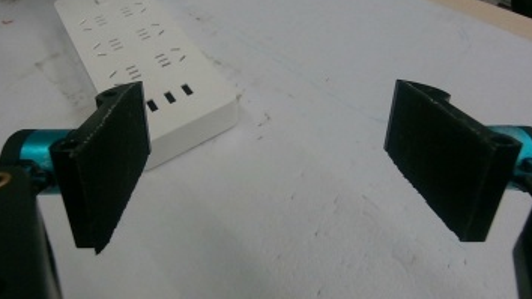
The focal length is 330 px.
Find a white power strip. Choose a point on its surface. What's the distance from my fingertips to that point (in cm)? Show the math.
Where the fingertips would meet: at (267, 137), depth ≈ 11.2 cm
White power strip: at (134, 47), depth ≈ 27.4 cm
Ahead = object depth - fingertip depth = 27.4 - 11.2 = 16.2 cm
Right of the fingertips ≈ -9.9 cm
Down from the fingertips ≈ -6.6 cm
Total distance = sqrt(ahead^2 + right^2 + down^2) = sqrt(16.2^2 + (-9.9)^2 + (-6.6)^2) = 20.1 cm
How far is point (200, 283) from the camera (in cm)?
18.4
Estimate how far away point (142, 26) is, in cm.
29.3
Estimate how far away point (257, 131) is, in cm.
25.2
